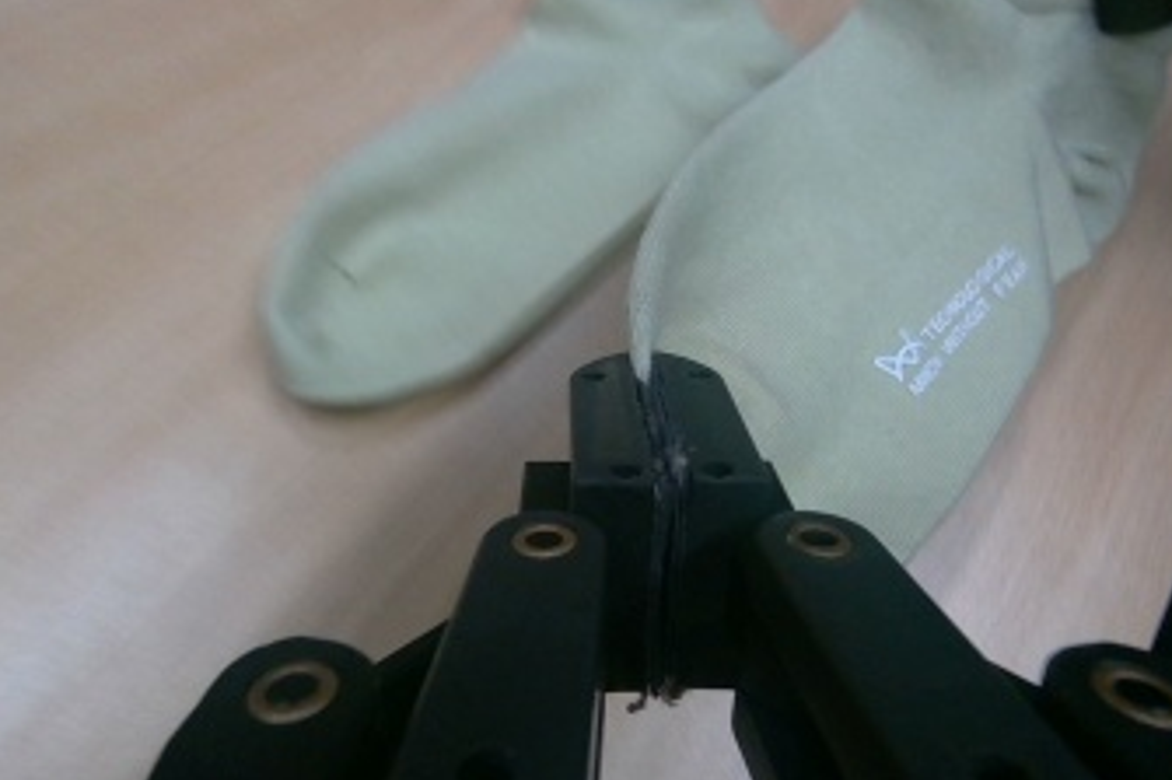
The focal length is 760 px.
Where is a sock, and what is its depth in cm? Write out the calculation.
Location: (890, 204)
Edges: (728, 120), (1047, 302)
Span in the image = sqrt((1047 - 728)^2 + (302 - 120)^2) = 367 px
True span ≈ 7.6 cm
Depth = focal length * true span / span in the image = 760 * 7.6 / 367 = 15.7 cm
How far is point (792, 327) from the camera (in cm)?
13.6
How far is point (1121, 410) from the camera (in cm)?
20.4
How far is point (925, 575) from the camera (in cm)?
17.5
